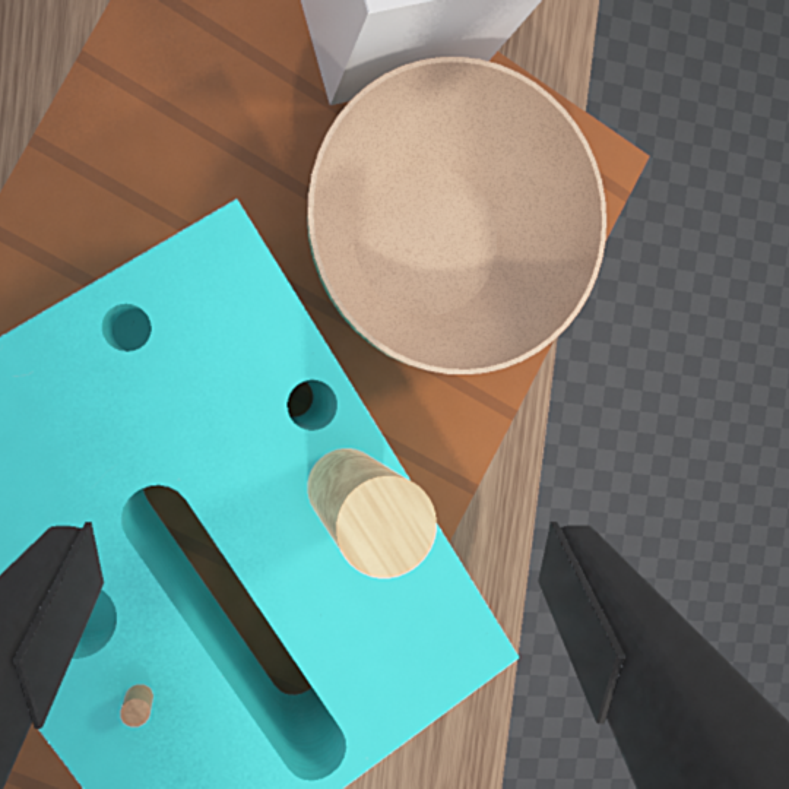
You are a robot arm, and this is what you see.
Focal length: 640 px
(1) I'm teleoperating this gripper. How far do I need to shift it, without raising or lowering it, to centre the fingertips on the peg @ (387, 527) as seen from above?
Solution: 2.3cm
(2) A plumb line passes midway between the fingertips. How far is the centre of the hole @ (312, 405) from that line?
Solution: 2.8cm
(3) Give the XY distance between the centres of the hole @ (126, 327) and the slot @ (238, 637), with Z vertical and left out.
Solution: 11.5cm
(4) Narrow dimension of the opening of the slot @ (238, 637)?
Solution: 2.4cm
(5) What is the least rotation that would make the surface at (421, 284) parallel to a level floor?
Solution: 0°
